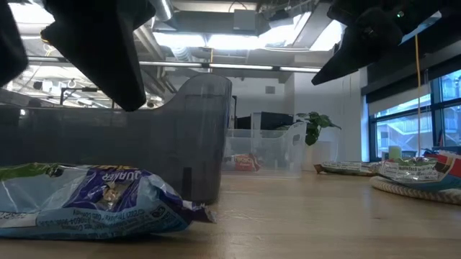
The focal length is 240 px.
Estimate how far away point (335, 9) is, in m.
0.36
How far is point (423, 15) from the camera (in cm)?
32.3
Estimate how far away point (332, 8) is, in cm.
36.3
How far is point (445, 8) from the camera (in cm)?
33.8
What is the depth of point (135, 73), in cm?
11.5
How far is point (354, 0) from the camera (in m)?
0.32
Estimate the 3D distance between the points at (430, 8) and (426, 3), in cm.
1.0
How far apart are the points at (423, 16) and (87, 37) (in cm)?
41.0
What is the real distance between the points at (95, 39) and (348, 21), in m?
0.38
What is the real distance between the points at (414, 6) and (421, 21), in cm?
3.0
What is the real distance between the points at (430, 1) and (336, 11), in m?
0.12
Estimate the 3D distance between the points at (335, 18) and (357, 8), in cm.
5.1
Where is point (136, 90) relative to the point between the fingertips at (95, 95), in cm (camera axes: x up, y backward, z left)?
0.7, -2.8, -0.4
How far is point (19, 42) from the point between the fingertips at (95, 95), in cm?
2.9
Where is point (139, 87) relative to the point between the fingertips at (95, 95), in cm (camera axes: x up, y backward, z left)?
0.8, -2.8, -0.5
